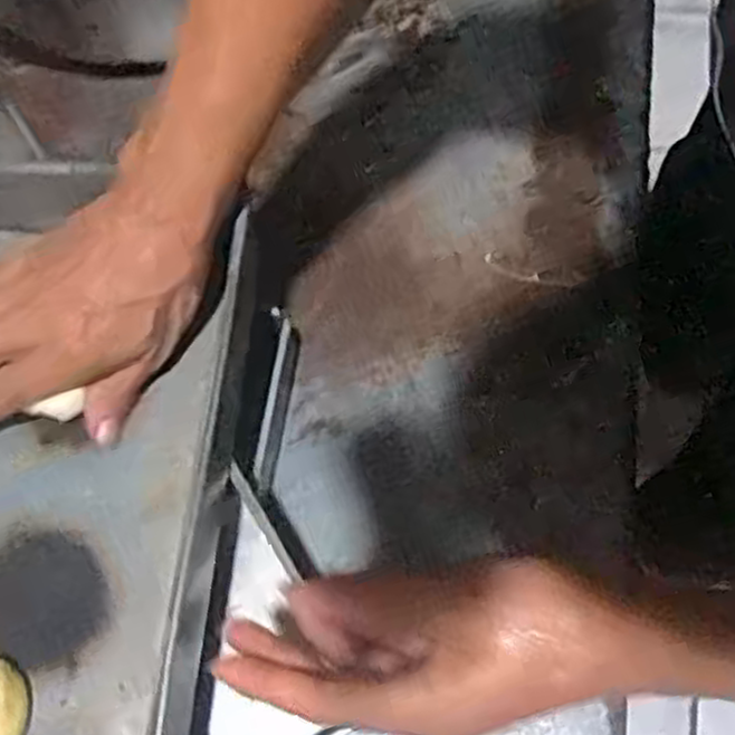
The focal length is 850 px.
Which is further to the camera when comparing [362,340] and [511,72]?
[511,72]

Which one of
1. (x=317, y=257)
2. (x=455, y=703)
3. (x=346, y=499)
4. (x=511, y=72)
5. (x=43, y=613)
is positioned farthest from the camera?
(x=511, y=72)

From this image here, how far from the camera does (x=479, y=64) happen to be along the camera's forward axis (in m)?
0.714

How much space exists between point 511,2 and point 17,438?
0.526 meters

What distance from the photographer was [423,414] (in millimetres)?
607

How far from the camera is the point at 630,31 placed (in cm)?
71.4

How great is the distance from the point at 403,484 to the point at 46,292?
0.866ft

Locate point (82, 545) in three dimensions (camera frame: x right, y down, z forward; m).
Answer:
(-0.155, 0.098, 0.463)

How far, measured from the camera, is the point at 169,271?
43.4 cm

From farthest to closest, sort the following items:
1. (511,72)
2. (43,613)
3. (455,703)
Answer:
(511,72) → (43,613) → (455,703)

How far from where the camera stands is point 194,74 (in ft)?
1.320

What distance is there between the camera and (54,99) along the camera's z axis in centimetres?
72.0

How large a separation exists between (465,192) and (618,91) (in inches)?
5.85

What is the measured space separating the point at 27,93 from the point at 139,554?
443mm

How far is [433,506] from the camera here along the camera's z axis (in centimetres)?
57.9

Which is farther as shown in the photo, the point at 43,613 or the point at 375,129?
the point at 375,129

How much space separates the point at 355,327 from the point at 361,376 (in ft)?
0.119

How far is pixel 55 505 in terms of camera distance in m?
0.473

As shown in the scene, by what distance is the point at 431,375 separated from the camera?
61.5 centimetres

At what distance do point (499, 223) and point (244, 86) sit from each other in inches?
11.94

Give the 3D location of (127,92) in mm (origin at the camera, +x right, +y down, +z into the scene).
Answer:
(-190, -216, 720)

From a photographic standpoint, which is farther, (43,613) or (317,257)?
(317,257)

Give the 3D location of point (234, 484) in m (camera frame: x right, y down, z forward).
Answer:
(-0.071, 0.064, 0.457)
